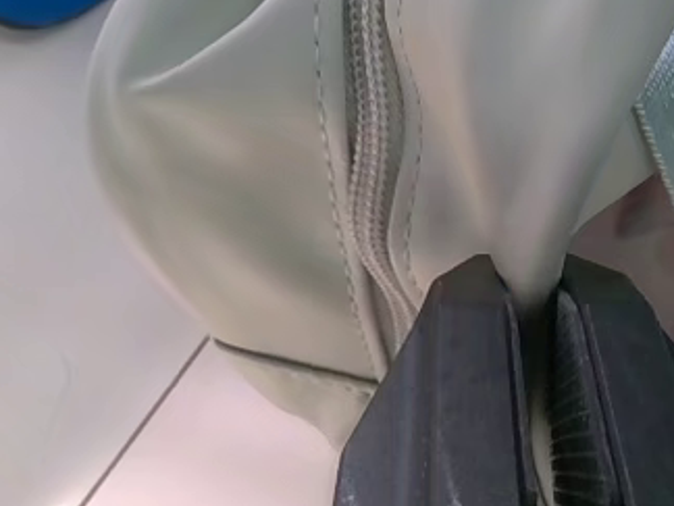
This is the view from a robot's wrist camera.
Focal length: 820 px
What's the depth to the spot at (109, 429) (cm)? A rough figure will do.
Answer:
~26 centimetres
What's the depth to the spot at (171, 13) (cm)? A rough figure will do.
Answer:
~12 centimetres
What's the depth to the spot at (219, 196) (cm)? A rough figure will do.
Answer:
~12 centimetres
What's the depth to the spot at (163, 42) (cm)? A rough figure will do.
Answer:
~12 centimetres
